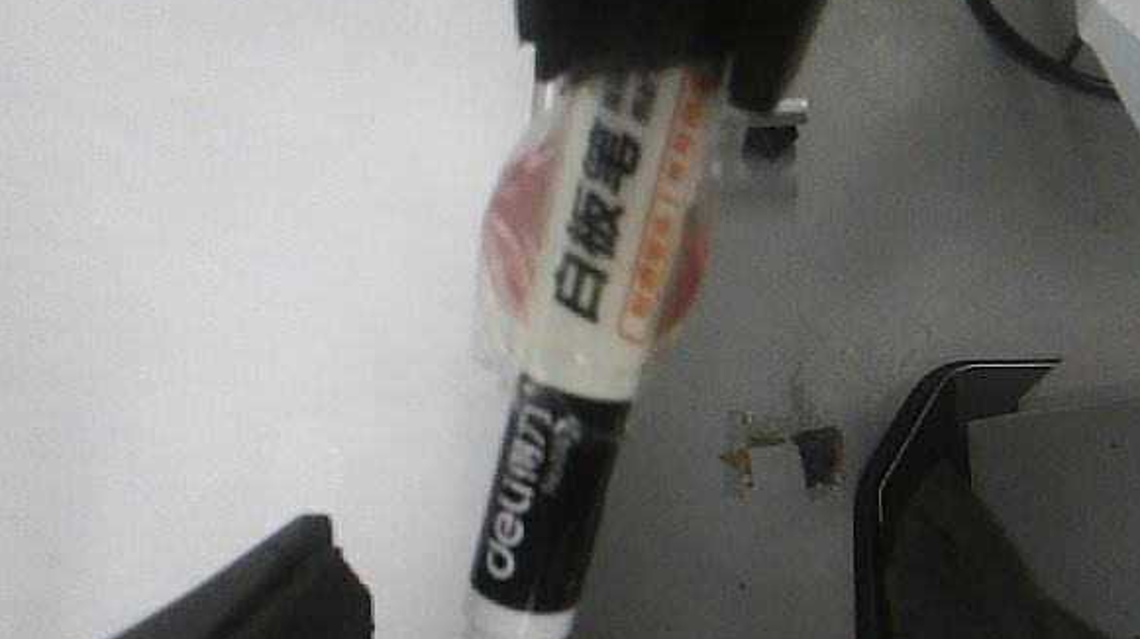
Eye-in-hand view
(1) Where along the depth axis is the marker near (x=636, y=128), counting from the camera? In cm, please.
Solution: Roughly 11 cm.
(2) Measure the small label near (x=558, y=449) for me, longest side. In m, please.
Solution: Roughly 0.03 m.
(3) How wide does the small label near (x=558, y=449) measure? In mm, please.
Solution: Roughly 14 mm.
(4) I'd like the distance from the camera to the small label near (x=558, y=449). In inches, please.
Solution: Roughly 5 in.
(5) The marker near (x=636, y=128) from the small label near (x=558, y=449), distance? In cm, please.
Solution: Roughly 4 cm.
